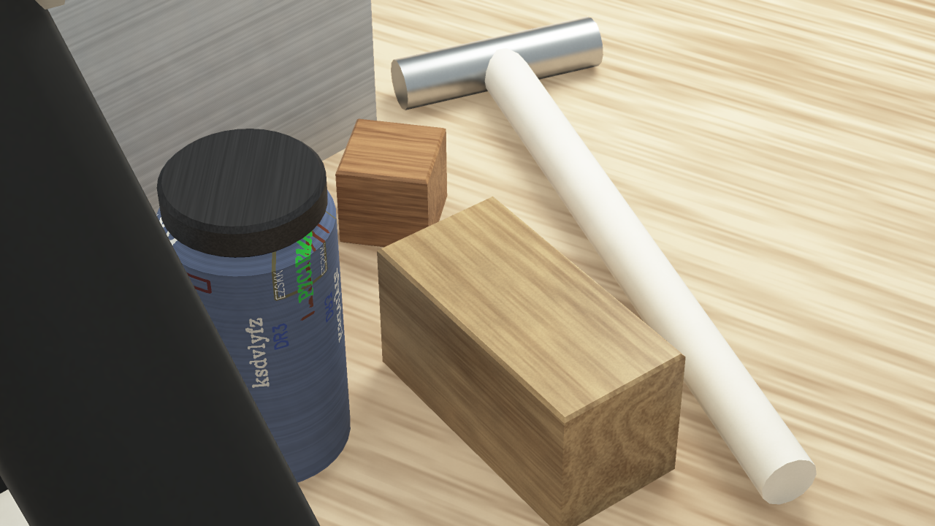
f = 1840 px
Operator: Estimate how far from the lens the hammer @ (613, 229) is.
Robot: 85.1 centimeters
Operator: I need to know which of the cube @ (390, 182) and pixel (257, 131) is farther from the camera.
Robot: The cube @ (390, 182)
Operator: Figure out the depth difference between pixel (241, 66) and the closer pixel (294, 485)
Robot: 32.7 centimeters
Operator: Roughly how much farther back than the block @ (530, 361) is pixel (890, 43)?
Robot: 28.6 centimeters
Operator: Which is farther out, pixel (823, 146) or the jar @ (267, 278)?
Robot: Pixel (823, 146)
